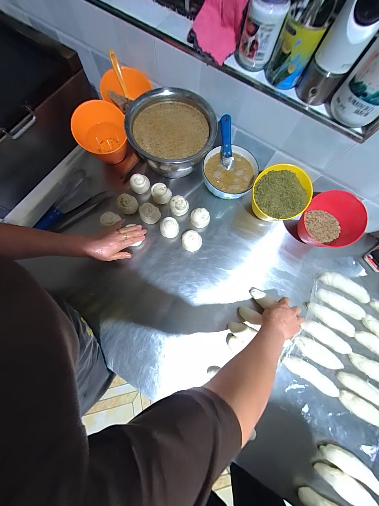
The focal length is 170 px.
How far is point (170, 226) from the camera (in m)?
0.508
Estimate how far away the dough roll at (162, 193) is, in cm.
55.6
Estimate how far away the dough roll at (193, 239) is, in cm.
52.7
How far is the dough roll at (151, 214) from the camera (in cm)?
54.3
